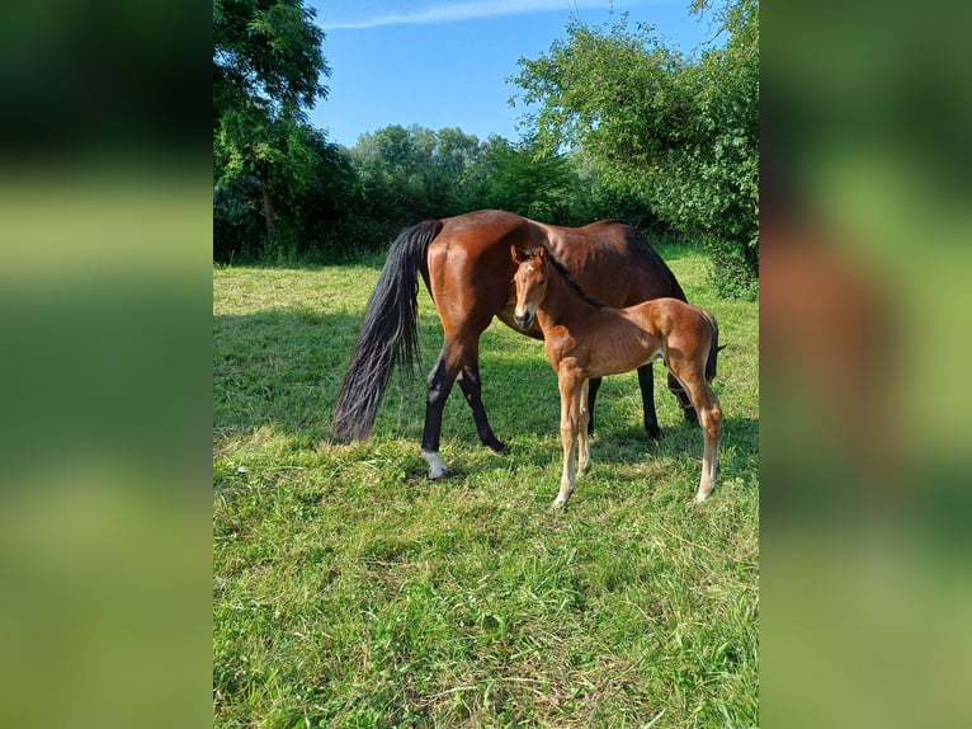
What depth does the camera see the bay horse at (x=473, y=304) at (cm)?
Approximately 364.9 cm

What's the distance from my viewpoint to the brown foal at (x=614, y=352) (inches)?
Approximately 127.7 in

